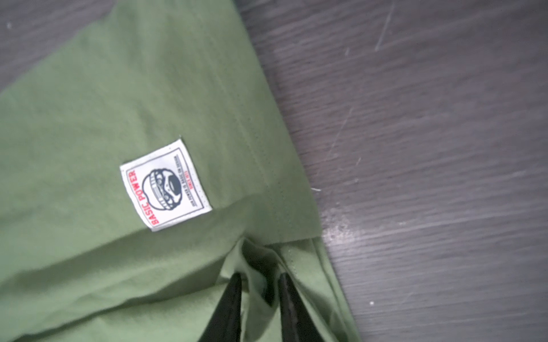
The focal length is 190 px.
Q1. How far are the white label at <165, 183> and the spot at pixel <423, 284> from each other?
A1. 159 millimeters

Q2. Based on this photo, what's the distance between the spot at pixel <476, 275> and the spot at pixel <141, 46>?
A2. 210 millimeters

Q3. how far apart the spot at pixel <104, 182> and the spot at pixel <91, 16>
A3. 76 millimeters

